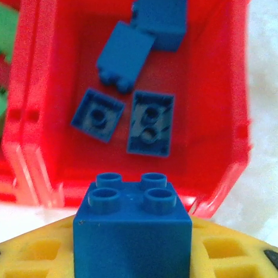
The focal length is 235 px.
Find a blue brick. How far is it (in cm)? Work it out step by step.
Location: (131, 224)
Edge pixels: (73, 225), (191, 225)
Size in pixels = 191 - 73 = 118 px
Physical size ~ 2.7 cm
Distance = focal length * physical size / size in pixels = 235 * 2.7 / 118 = 5.4 cm
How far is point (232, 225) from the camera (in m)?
0.197
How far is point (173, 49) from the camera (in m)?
0.202
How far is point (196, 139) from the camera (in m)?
0.181
